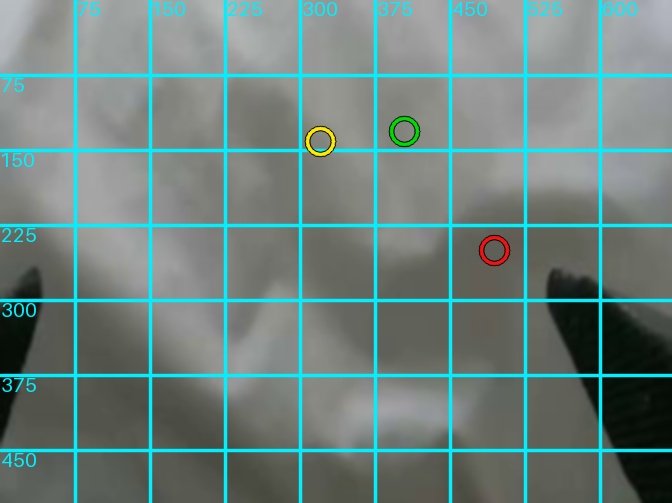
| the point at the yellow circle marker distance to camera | 225 mm. |
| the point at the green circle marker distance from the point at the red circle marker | 47 mm. |
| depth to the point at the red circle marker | 225 mm. |
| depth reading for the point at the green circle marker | 228 mm. |
